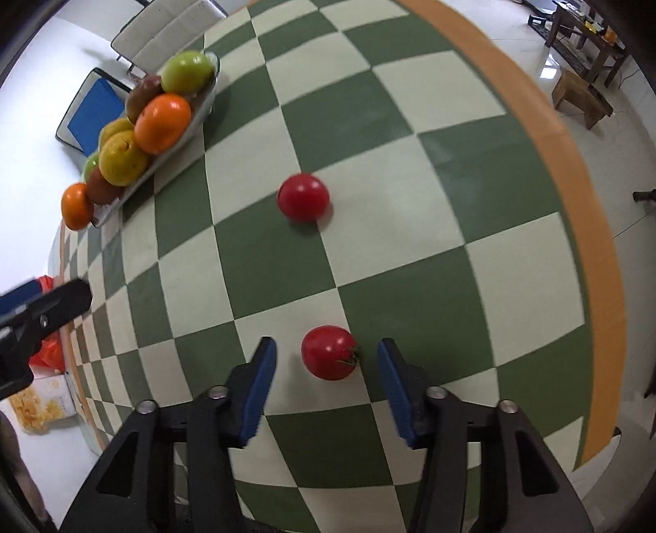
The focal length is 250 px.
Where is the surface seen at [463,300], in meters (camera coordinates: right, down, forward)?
(0.079, 0.013, 0.130)

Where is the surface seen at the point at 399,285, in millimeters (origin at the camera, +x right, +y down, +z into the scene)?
(43, 5, 142)

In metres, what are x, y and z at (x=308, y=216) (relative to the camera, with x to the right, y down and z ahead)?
(-0.010, -0.036, 0.145)

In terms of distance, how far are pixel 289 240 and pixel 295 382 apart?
9.5 centimetres

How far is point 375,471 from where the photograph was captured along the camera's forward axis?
0.141 m

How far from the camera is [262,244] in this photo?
17.0 cm

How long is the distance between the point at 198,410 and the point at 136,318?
0.234 metres

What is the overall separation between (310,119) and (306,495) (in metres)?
0.305

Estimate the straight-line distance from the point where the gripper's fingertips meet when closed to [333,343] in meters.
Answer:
0.005

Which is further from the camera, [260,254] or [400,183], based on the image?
[260,254]

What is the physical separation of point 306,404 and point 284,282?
0.085 meters

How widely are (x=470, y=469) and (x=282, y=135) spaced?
283mm

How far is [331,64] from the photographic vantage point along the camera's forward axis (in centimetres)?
15.8

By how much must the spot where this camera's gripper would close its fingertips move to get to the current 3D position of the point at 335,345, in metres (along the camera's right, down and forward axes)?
(0.004, 0.000, 0.003)

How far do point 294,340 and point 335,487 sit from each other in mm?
130

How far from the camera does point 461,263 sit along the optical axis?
0.428 feet

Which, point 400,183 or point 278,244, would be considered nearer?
point 400,183

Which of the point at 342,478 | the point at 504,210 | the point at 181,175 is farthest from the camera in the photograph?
the point at 181,175

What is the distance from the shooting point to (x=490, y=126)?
12.1 centimetres

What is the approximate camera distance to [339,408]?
15.1 centimetres

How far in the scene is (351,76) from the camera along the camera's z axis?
0.152 m

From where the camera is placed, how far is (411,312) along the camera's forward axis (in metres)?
0.139

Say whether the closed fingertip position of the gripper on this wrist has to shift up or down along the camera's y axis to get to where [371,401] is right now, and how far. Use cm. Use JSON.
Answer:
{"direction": "down", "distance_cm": 4.1}

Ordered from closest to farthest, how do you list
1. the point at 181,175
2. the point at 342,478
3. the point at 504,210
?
the point at 504,210 → the point at 342,478 → the point at 181,175

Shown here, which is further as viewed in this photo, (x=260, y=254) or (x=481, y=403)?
(x=260, y=254)

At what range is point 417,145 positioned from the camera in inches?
5.44

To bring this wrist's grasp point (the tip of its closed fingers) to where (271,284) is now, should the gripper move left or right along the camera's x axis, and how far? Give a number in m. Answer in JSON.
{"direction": "left", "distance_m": 0.038}
